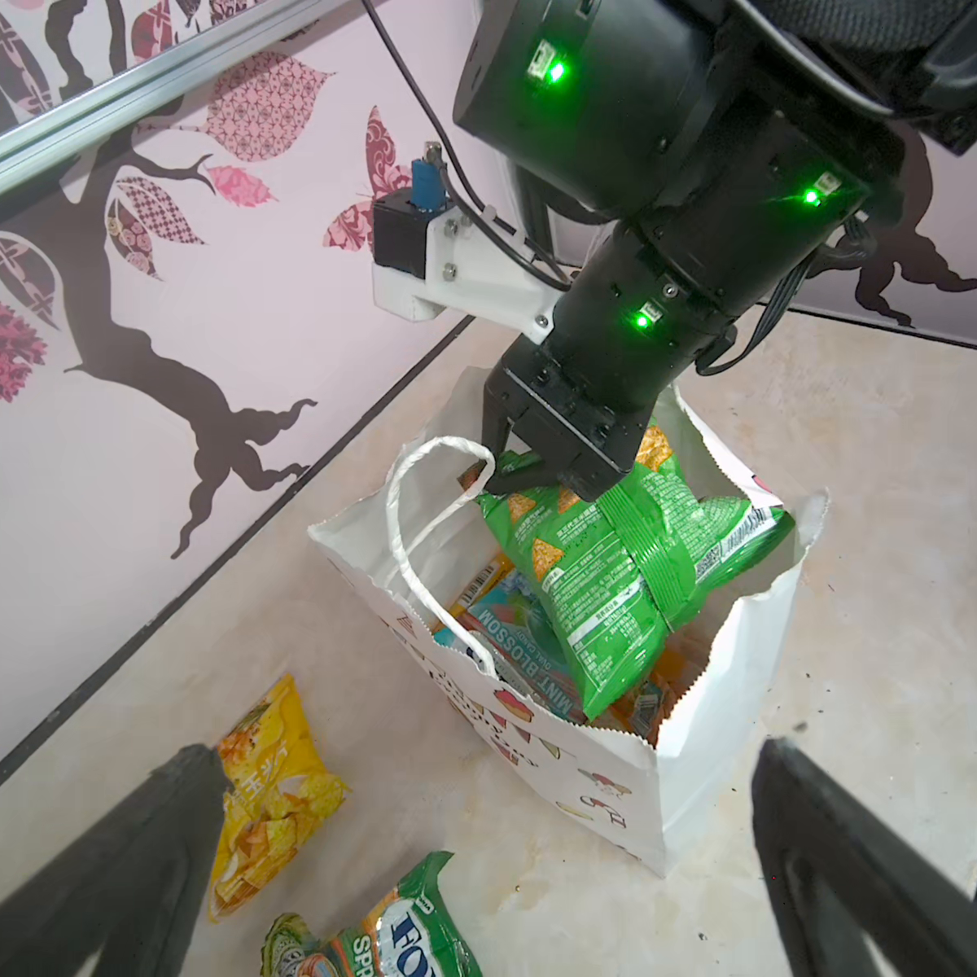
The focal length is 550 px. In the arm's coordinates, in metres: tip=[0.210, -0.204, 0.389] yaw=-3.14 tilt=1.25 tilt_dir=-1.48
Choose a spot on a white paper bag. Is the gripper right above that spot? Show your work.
White paper bag: pixel (642, 791)
Spot straight below the gripper: (630, 961)
Offset right in the picture ≈ 0.027 m
Offset up in the picture ≈ 0.038 m
Picture right, in the arm's axes = (cos(yaw), sin(yaw)) = (cos(-3.14), sin(-3.14)) = (-1.000, -0.002)
Picture up, in the arm's axes = (-sin(yaw), cos(yaw)) = (0.002, -1.000)
Move = offset right * picture right + offset up * picture up = 0.027 * (-1.000, -0.002) + 0.038 * (0.002, -1.000) = (-0.027, -0.038) m
Target = tip + move = (0.210, -0.204) + (-0.027, -0.038) = (0.183, -0.242) m
Distance to move = sqrt((-0.027)^2 + (-0.038)^2) = 0.047 m
Lined up (within 0.02 m)? 0.047 >= 0.02, so no
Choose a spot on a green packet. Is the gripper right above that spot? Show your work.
Green packet: pixel (626, 558)
Spot straight below the gripper: (630, 961)
Offset right in the picture ≈ 0.039 m
Offset up in the picture ≈ 0.113 m
Picture right, in the arm's axes = (cos(yaw), sin(yaw)) = (cos(-3.14), sin(-3.14)) = (-1.000, -0.002)
Picture up, in the arm's axes = (-sin(yaw), cos(yaw)) = (0.002, -1.000)
Move = offset right * picture right + offset up * picture up = 0.039 * (-1.000, -0.002) + 0.113 * (0.002, -1.000) = (-0.039, -0.113) m
Target = tip + move = (0.210, -0.204) + (-0.039, -0.113) = (0.171, -0.317) m
Distance to move = sqrt((-0.039)^2 + (-0.113)^2) = 0.120 m
Lined up (within 0.02 m)? 0.120 >= 0.02, so no
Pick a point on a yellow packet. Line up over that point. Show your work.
Yellow packet: pixel (284, 795)
Spot straight below the gripper: (630, 961)
Offset right in the picture ≈ -0.254 m
Offset up in the picture ≈ 0.101 m
Picture right, in the arm's axes = (cos(yaw), sin(yaw)) = (cos(-3.14), sin(-3.14)) = (-1.000, -0.002)
Picture up, in the arm's axes = (-sin(yaw), cos(yaw)) = (0.002, -1.000)
Move = offset right * picture right + offset up * picture up = -0.254 * (-1.000, -0.002) + 0.101 * (0.002, -1.000) = (0.254, -0.100) m
Target = tip + move = (0.210, -0.204) + (0.254, -0.100) = (0.464, -0.304) m
Distance to move = sqrt(0.254^2 + (-0.100)^2) = 0.273 m
Lined up to begin with (within 0.02 m)? 0.273 >= 0.02, so no
